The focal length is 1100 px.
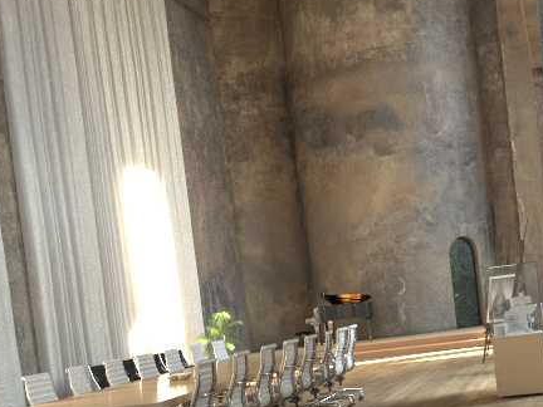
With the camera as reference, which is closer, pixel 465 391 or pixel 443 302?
pixel 465 391

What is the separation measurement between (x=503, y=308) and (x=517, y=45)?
3055 centimetres

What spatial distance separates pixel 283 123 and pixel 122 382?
18.7 meters

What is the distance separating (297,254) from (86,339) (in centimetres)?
1160

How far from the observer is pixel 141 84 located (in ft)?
75.9

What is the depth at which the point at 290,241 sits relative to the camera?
2946 cm

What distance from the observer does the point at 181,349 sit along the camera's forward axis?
20.9m

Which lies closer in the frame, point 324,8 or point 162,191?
point 162,191

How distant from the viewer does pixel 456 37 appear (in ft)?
93.5

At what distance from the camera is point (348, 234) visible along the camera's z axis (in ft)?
91.9

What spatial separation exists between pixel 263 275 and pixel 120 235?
8.62 m

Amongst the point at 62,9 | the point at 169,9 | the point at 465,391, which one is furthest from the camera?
the point at 169,9

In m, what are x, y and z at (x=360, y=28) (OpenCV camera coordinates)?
(2.18, -4.20, 28.04)

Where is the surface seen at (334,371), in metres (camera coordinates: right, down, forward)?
(0.79, 2.08, 13.67)

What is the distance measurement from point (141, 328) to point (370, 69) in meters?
10.1

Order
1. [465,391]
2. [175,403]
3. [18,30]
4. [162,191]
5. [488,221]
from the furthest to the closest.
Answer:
[488,221] → [162,191] → [18,30] → [465,391] → [175,403]

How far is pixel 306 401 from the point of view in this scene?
612 inches

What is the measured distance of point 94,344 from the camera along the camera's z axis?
1898cm

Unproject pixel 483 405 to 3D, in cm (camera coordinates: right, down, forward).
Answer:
(239, 225, 1222)

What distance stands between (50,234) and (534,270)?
3414cm

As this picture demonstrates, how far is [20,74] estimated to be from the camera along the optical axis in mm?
18036

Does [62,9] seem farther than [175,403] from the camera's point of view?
Yes

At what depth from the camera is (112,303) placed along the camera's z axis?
19.9 meters
